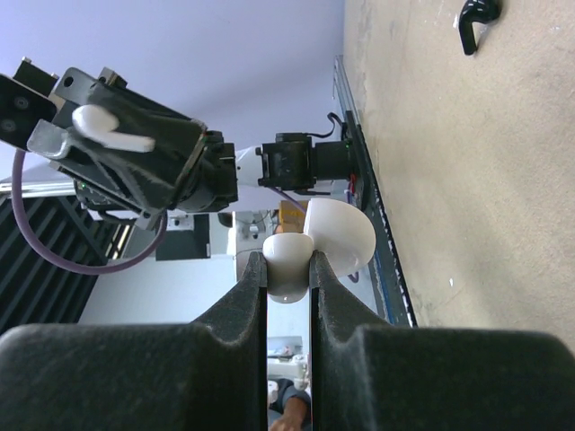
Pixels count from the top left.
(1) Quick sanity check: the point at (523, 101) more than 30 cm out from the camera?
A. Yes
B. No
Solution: B
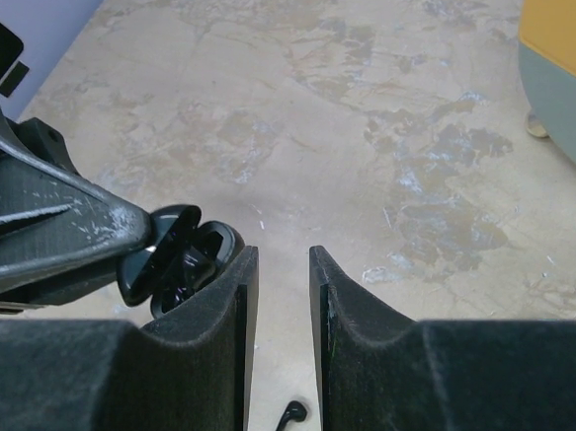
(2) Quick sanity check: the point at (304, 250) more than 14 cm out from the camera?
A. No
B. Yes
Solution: B
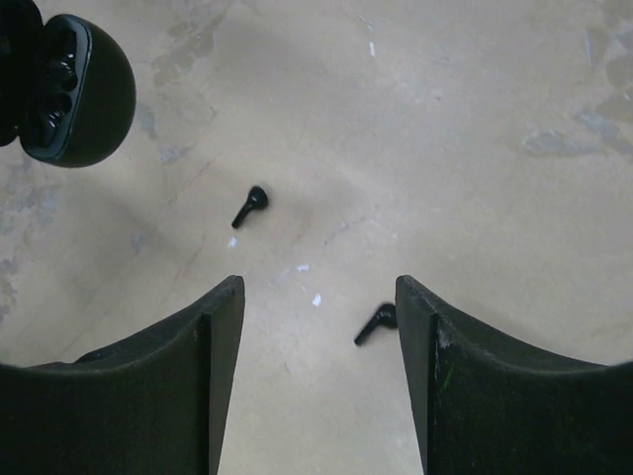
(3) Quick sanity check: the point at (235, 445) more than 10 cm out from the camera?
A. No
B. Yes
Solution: B
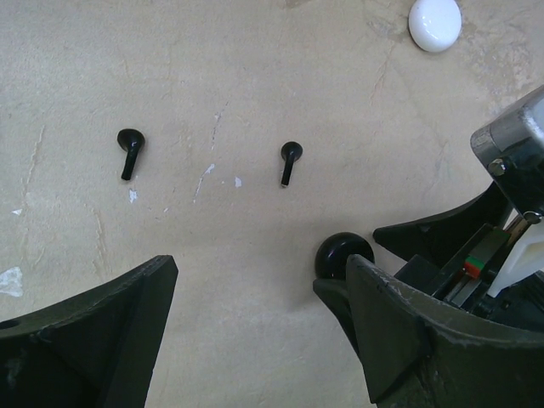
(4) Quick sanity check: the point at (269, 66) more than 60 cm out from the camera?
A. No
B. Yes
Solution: A
